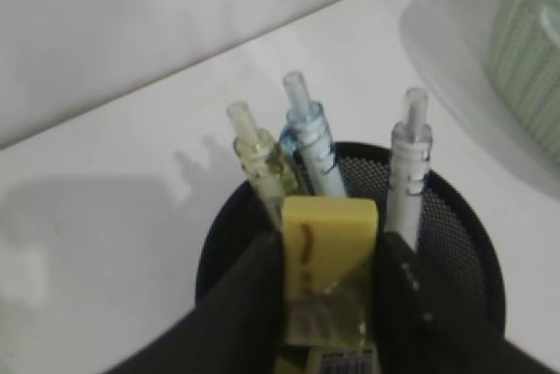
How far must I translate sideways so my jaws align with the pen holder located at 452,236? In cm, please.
3.7cm right
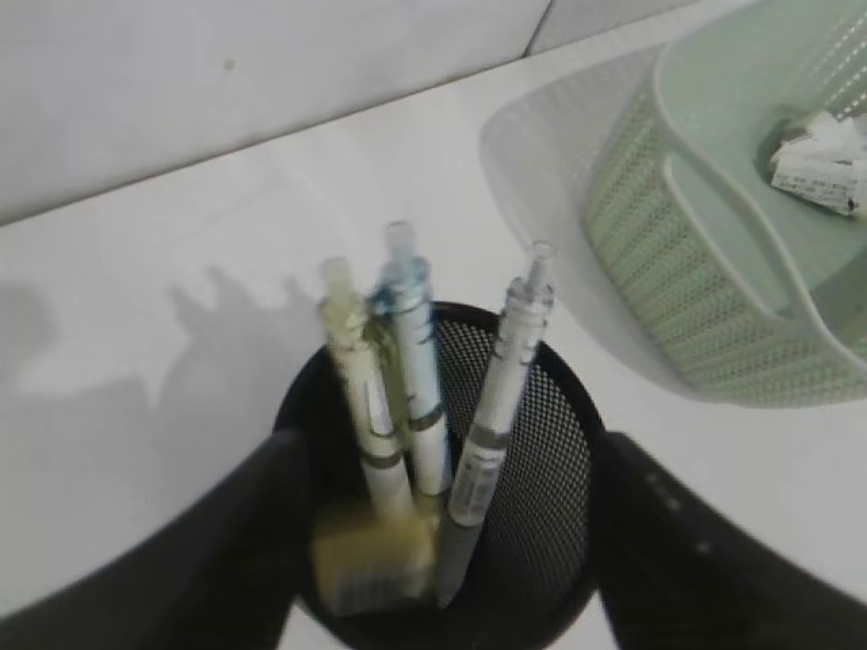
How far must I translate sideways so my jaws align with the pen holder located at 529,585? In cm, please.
2.1cm right
